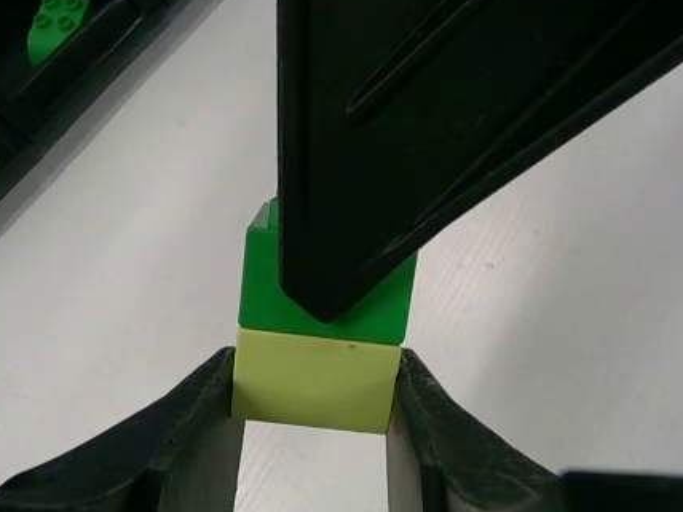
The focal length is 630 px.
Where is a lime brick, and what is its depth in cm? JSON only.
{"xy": [303, 380], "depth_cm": 12.0}
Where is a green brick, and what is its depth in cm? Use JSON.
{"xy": [379, 319], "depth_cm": 11.6}
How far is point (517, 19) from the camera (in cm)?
8.7
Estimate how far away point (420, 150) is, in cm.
9.7
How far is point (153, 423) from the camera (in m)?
0.097
